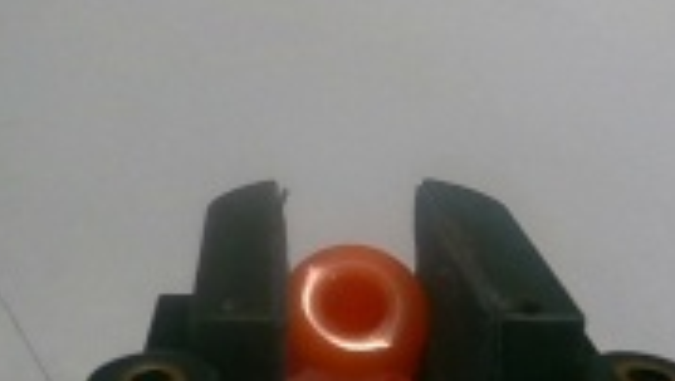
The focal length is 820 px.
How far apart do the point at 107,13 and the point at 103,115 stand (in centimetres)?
6.4

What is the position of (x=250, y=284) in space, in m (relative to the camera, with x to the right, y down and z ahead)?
(-0.009, 0.009, 0.080)

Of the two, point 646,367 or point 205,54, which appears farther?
point 205,54

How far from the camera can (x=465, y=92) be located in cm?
26.3

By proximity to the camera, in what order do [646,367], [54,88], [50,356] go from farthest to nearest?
[54,88] > [50,356] > [646,367]

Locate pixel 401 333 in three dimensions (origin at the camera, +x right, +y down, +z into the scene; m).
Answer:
(0.007, 0.016, 0.093)

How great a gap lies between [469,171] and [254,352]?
0.550 ft

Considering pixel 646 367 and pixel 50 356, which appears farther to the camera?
pixel 50 356

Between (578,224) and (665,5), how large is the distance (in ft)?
0.40

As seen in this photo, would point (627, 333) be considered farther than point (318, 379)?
Yes

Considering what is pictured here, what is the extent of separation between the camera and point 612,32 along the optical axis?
11.33 inches

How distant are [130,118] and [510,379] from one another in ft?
0.65

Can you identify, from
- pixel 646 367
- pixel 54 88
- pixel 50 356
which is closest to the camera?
pixel 646 367

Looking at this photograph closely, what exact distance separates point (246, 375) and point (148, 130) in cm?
18.4

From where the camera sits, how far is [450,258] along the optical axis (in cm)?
8.7

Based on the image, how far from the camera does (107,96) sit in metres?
0.26

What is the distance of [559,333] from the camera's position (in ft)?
0.25

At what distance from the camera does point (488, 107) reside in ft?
0.84

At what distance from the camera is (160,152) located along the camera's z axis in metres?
0.24

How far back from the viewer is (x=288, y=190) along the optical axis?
9.03 inches

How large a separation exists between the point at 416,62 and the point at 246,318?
211mm

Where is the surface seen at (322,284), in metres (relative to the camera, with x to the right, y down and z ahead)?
(-0.002, 0.011, 0.094)

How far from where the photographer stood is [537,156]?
0.24m
